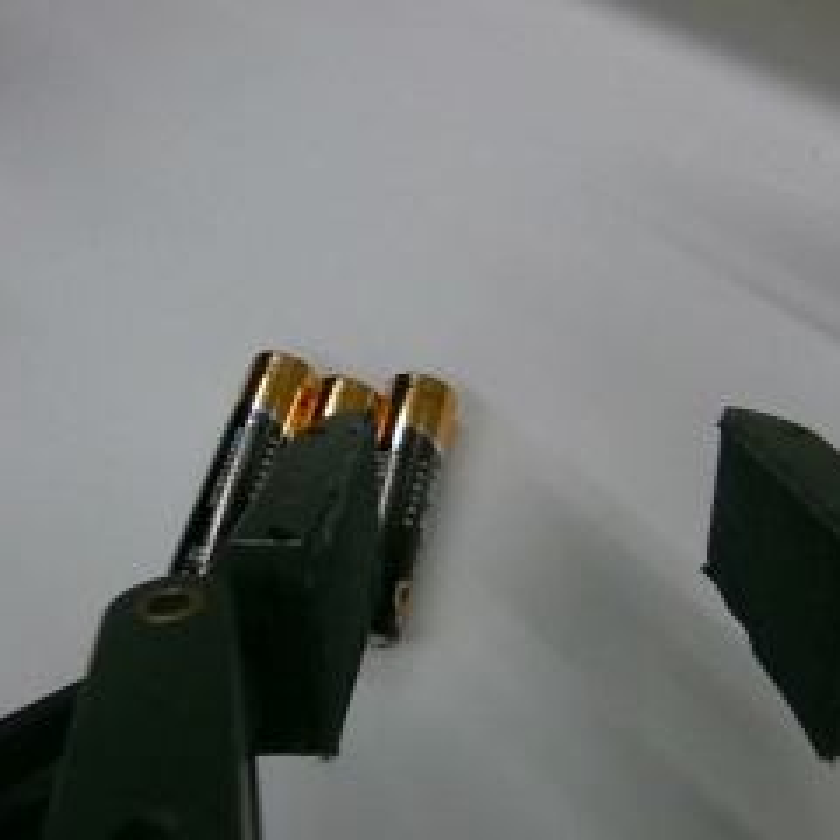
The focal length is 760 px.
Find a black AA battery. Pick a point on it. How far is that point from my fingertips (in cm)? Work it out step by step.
Where the fingertips would meet: pixel (541, 463), depth ≈ 11.2 cm
Black AA battery: pixel (425, 400), depth ≈ 14.7 cm
Forward = object depth - fingertip depth = 14.7 - 11.2 = 3.5 cm
Right of the fingertips ≈ -2.0 cm
Down from the fingertips ≈ -1.0 cm
Total distance = √(forward² + right² + down²) = √(3.5² + (-2.0)² + (-1.0)²) = 4.2 cm
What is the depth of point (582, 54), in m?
0.210
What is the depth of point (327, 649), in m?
0.072
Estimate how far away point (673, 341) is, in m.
0.161
